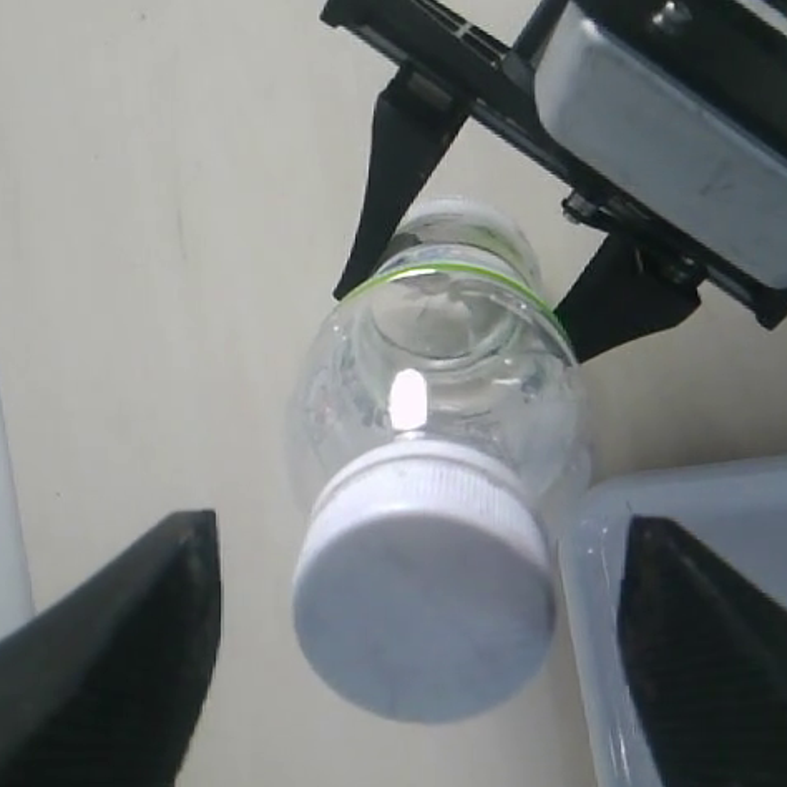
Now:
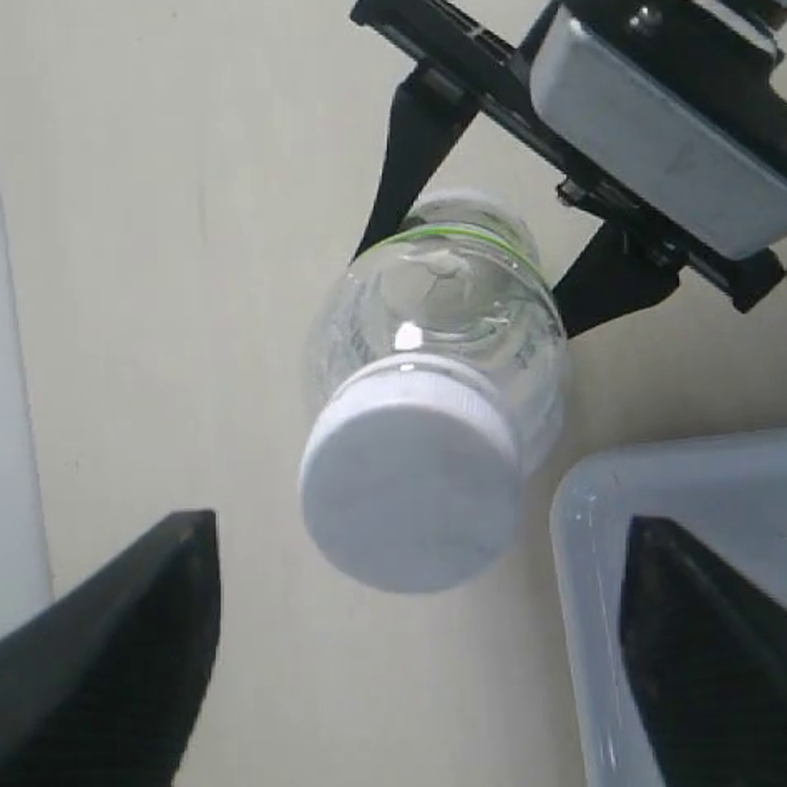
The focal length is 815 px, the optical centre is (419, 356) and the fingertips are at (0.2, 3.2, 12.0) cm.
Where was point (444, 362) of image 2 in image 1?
[453, 451]
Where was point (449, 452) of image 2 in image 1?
[463, 564]
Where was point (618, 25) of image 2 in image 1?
[639, 24]
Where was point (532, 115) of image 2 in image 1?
[534, 125]
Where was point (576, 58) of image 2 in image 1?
[592, 65]
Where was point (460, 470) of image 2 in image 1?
[477, 584]
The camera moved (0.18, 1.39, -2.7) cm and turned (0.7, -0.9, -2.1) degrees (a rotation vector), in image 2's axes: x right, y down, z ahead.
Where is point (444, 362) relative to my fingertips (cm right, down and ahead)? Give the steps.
Match in image 1: (453, 451)
Lens distortion: small
Without the rotation = (453, 451) rotated by (-0.7, 0.9, 2.1) degrees = (462, 463)
Disparity in y = 463 - 362 = 101 px
Pixels from centre = 463 - 356 = 107 px
Depth = (focal length * move down - pixels from centre * move ahead) / disparity = (815 * 1.39 - 107 * (-2.7)) / 101 = (1132.85 - (-288.9)) / 101 = 1421.75 / 101 = 14.1 cm
Right of the camera = (x - centre x) * depth / focal length = (444 - 419) * 14.1 / 815 = 0.4 cm
Down from the camera = (y - centre y) * depth / focal length = (362 - 356) * 14.1 / 815 = 0.1 cm
From the fingertips = (right, down, depth) - fingertips = (0.4, 0.1, 14.1) - (0.2, 3.2, 12.0) = (0.2, -3.1, 2.1) cm
Between the fingers? no
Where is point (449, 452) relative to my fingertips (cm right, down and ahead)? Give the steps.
Match in image 1: (463, 564)
Lens distortion: small
Without the rotation = (463, 564) rotated by (-0.7, 0.9, 2.1) degrees = (468, 577)
Disparity in y = 577 - 452 = 125 px
Pixels from centre = 577 - 356 = 221 px
Depth = (focal length * move down - pixels from centre * move ahead) / disparity = (815 * 1.39 - 221 * (-2.7)) / 125 = (1132.85 - (-596.7)) / 125 = 1729.55 / 125 = 13.8 cm
Right of the camera = (x - centre x) * depth / focal length = (449 - 419) * 13.8 / 815 = 0.5 cm
Down from the camera = (y - centre y) * depth / focal length = (452 - 356) * 13.8 / 815 = 1.6 cm
From the fingertips = (right, down, depth) - fingertips = (0.5, 1.6, 13.8) - (0.2, 3.2, 12.0) = (0.3, -1.6, 1.8) cm
Between the fingers? no
